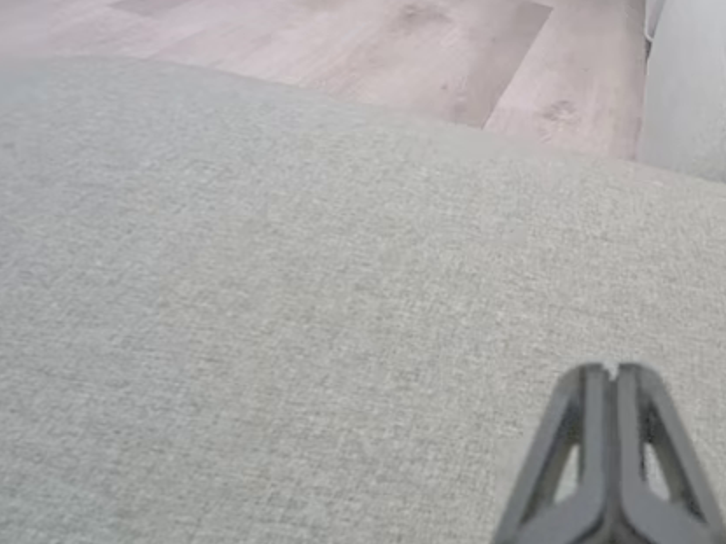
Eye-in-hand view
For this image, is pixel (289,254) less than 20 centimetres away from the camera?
no
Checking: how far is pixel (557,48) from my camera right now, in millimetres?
1902 millimetres
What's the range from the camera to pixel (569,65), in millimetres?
1819 millimetres
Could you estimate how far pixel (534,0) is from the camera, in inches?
89.4 inches
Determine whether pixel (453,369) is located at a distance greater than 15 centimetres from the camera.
yes
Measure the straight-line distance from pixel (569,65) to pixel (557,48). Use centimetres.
10.1 centimetres
